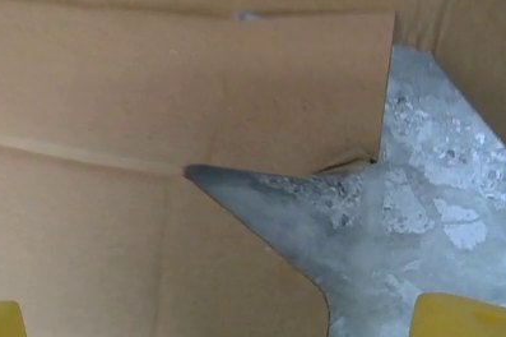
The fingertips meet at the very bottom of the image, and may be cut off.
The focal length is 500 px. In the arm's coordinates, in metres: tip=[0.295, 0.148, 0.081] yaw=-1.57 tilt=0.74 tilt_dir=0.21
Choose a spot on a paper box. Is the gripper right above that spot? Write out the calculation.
Paper box: at (57, 56)
Where the gripper would land: (256, 303)
Error right in the image ≈ -0.066 m
Error up in the image ≈ 0.085 m
Image right, in the arm's axes = (cos(yaw), sin(yaw)) = (cos(-1.57), sin(-1.57)) = (0.001, -1.000)
Image up, in the arm's axes = (-sin(yaw), cos(yaw)) = (1.000, 0.001)
Move = error right × image right + error up × image up = -0.066 × (0.001, -1.000) + 0.085 × (1.000, 0.001) = (0.085, 0.066) m
Target = tip + move = (0.295, 0.148) + (0.085, 0.066) = (0.380, 0.214) m
Length of the move = √(0.085² + 0.066²) = 0.108 m
Lined up (within 0.02 m)? 0.108 ≥ 0.02, so no
